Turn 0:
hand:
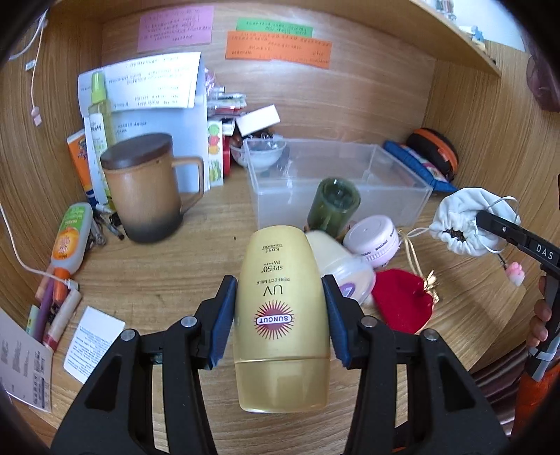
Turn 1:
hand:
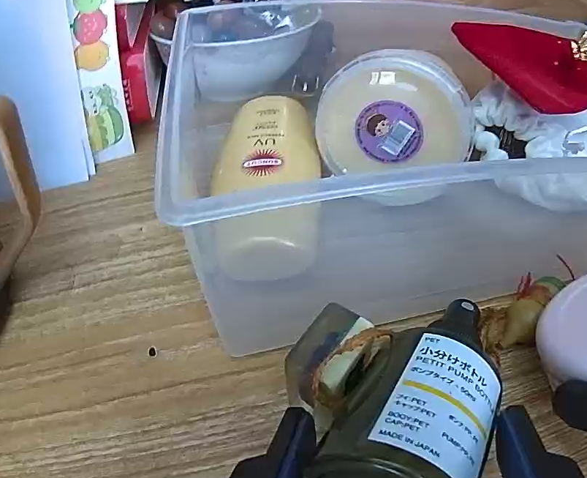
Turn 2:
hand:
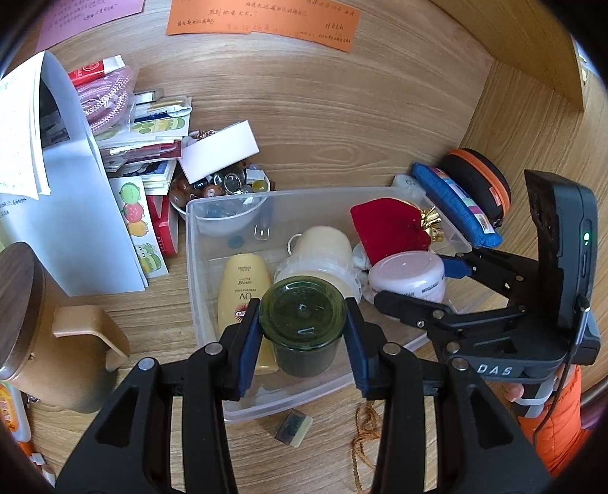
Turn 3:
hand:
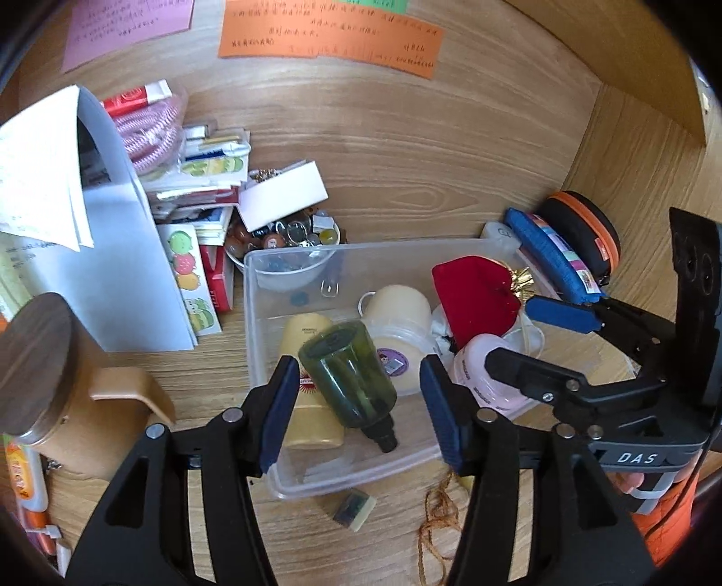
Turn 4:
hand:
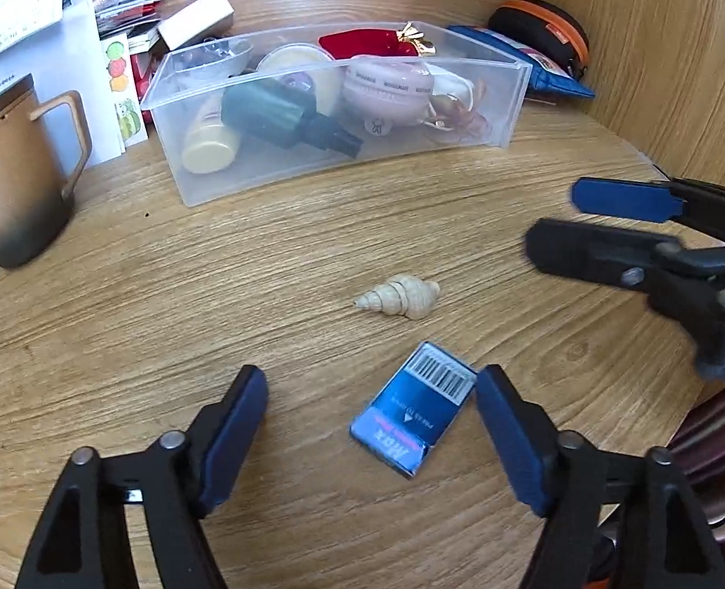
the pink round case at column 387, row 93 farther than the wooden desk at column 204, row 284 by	2.7 centimetres.
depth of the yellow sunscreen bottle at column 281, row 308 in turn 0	9.0 centimetres.
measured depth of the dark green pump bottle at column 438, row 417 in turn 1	9.0 centimetres.
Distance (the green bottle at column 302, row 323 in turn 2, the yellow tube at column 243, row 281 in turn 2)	9.6 centimetres.
